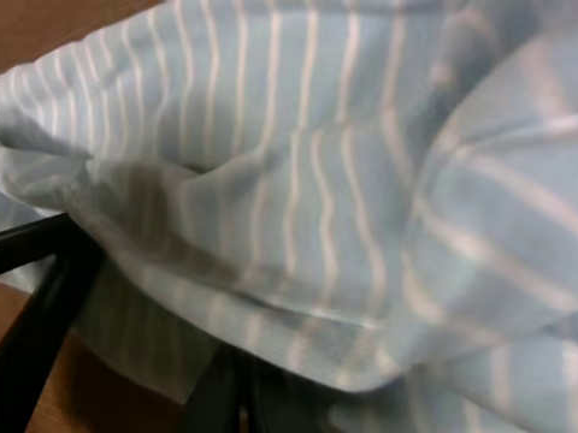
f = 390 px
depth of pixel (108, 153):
13.1 centimetres.
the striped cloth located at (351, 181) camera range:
8.7 centimetres.
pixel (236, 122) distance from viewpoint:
10.7 centimetres.
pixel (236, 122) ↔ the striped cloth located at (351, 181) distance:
3.9 centimetres.
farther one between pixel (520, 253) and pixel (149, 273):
Pixel (149, 273).
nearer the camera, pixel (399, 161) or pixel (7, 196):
Pixel (399, 161).
